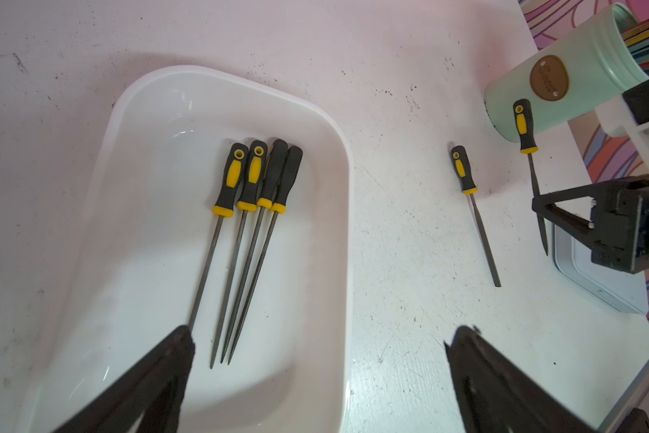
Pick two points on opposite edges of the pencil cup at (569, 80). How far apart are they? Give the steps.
Real size ≈ 9.6 cm
Edges: (550, 45), (586, 112)
Apparent size = √((586 - 550)² + (112 - 45)²) = 76 px
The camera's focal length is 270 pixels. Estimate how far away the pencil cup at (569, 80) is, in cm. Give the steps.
Distance = focal length × real size / apparent size = 270 × 9.6 / 76 = 34.1 cm
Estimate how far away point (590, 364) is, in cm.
38.2
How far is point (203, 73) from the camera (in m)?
0.186
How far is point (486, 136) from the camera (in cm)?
41.6
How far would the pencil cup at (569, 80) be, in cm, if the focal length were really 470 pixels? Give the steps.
Distance = focal length × real size / apparent size = 470 × 9.6 / 76 = 59.4 cm
